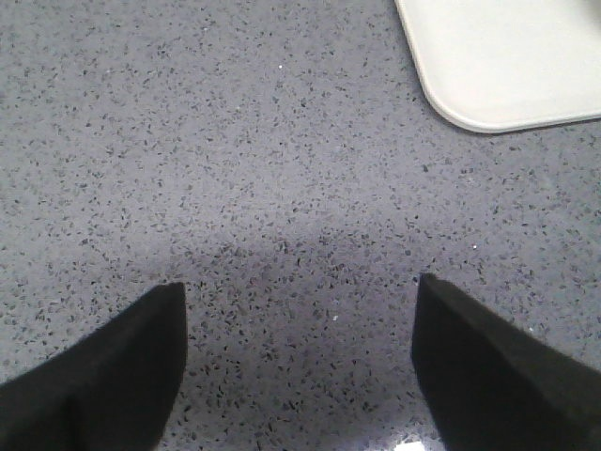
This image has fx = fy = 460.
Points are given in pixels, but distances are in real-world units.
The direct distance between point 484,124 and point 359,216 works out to 85 millimetres.
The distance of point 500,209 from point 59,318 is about 218 millimetres.
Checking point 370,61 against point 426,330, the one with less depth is point 426,330.
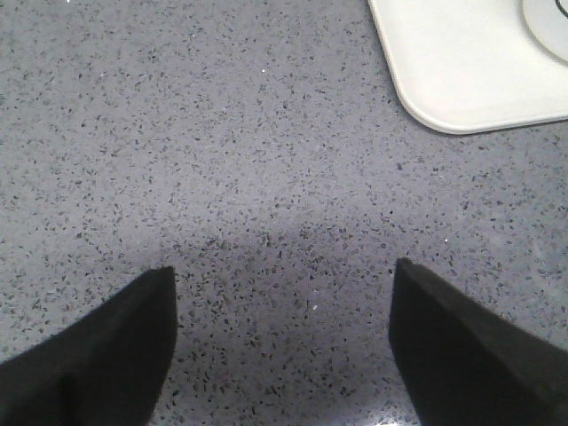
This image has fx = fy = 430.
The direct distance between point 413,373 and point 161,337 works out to 58 millimetres.
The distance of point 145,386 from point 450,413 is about 62 millimetres.
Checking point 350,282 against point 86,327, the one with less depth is point 86,327.
